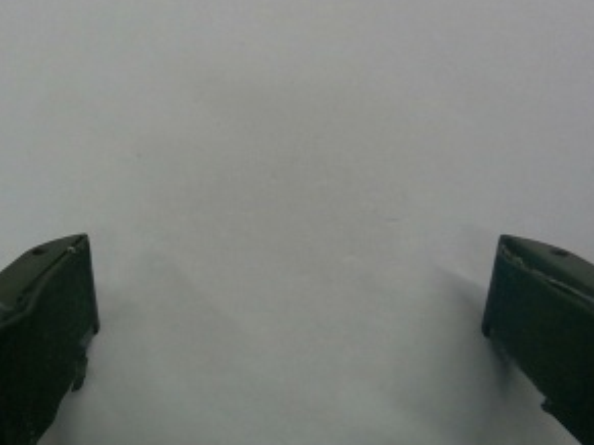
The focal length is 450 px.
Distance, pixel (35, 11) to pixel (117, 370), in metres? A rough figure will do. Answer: 0.13 metres
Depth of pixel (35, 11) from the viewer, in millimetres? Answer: 145 millimetres
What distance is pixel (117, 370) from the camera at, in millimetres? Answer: 96 millimetres
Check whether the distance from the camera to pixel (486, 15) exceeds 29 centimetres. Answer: no
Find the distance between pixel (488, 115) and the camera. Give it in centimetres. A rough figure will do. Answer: 14 centimetres
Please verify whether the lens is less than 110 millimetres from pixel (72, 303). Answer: yes
